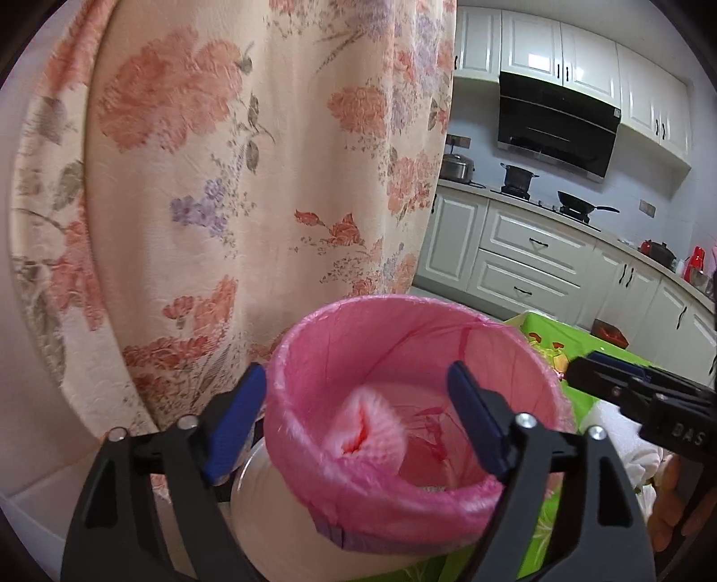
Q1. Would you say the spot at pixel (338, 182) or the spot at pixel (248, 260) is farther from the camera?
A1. spot at pixel (338, 182)

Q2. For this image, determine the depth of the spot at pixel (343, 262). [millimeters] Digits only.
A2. 359

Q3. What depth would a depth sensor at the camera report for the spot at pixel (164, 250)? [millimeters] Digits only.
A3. 149

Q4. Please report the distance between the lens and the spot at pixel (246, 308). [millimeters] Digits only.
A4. 278

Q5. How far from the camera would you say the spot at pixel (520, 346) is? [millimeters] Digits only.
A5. 237

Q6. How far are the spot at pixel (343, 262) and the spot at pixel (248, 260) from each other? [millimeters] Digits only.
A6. 133

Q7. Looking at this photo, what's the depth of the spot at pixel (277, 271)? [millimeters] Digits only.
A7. 307

